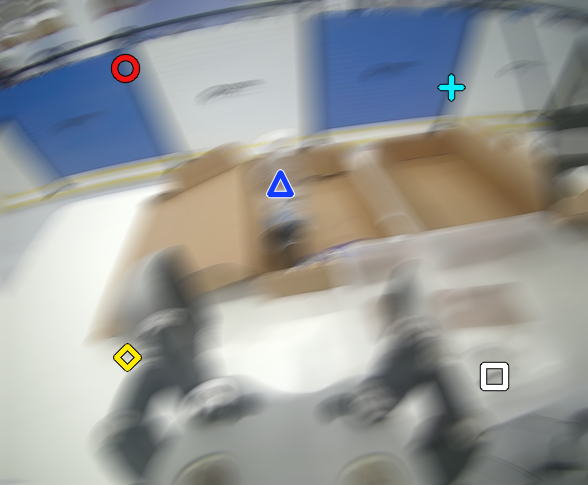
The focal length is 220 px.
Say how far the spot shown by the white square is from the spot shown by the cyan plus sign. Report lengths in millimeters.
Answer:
2916
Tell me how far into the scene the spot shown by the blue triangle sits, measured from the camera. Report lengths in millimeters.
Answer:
315
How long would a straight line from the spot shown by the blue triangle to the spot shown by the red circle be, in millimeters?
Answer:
2417
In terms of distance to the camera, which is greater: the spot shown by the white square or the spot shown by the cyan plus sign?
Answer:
spot shown by the cyan plus sign
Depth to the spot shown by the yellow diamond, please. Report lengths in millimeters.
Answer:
306
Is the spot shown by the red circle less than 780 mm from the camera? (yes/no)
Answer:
No.
